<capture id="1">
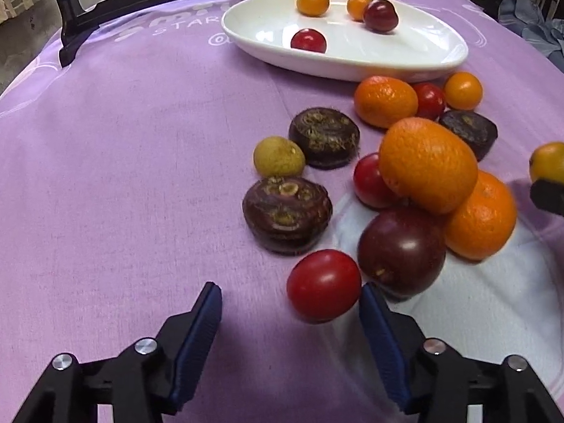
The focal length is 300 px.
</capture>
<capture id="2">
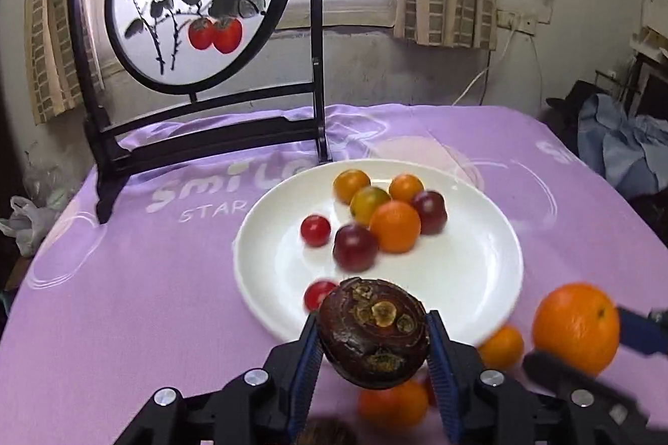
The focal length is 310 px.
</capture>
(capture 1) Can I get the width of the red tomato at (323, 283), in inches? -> Roughly 1.2 inches.
